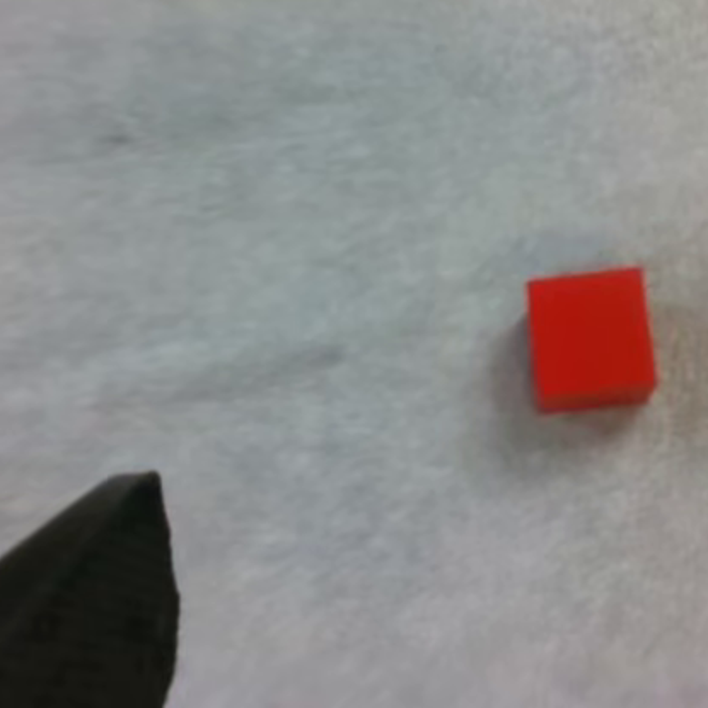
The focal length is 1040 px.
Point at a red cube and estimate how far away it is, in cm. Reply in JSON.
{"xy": [589, 316], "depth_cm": 34.1}
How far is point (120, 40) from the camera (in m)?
0.423
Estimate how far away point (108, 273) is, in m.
0.396
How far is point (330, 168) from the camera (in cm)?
40.2
